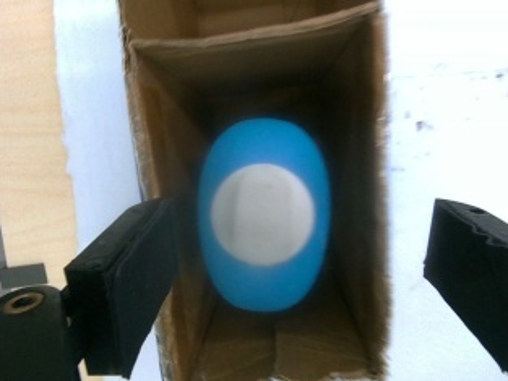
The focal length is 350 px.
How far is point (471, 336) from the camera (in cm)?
31.8
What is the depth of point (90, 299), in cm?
6.5
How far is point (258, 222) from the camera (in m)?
0.127
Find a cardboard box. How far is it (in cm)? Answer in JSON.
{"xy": [234, 60], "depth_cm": 16.9}
